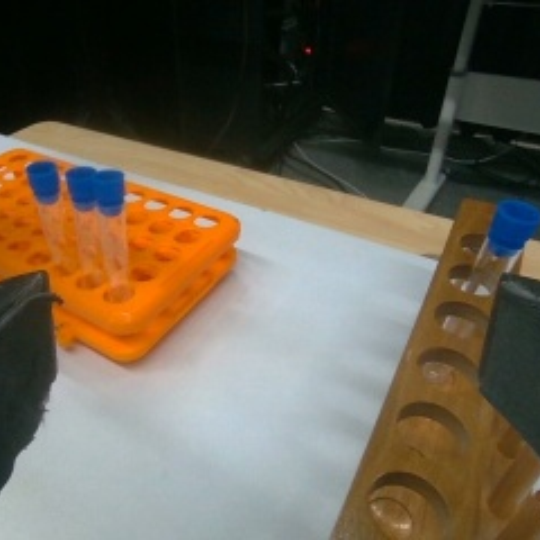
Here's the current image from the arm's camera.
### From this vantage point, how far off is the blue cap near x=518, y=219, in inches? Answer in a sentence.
In camera coordinates, the blue cap near x=518, y=219 has a depth of 7.4 inches.

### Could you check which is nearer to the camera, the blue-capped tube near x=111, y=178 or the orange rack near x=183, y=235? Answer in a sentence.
Weighing the blue-capped tube near x=111, y=178 against the orange rack near x=183, y=235 for camera distance, the nearer is the blue-capped tube.

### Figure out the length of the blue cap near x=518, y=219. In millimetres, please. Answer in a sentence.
Tip to tip, the blue cap near x=518, y=219 measures about 22 millimetres.

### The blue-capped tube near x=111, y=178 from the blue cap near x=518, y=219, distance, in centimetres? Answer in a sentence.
Between the blue-capped tube near x=111, y=178 and the blue cap near x=518, y=219, the distance is 17.6 centimetres.

